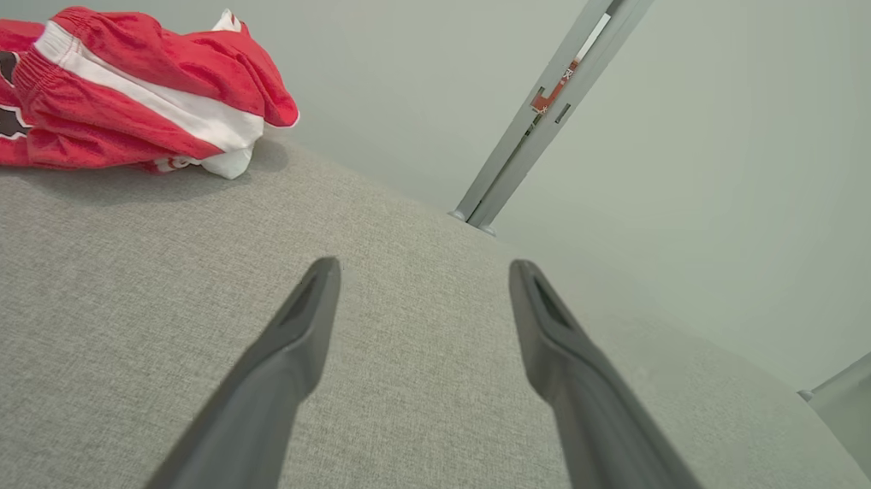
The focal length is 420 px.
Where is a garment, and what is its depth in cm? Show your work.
Pixel: (62, 83)
Endpoints: (79, 167), (83, 8)
Size in pixels = √((83 - 79)² + (167 - 8)²) = 159 px
Physical size ≈ 8.9 cm
Distance = focal length × physical size / size in pixels = 420 × 8.9 / 159 = 23.5 cm
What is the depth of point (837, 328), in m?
0.883
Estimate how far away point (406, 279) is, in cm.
33.1
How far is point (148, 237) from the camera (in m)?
0.251
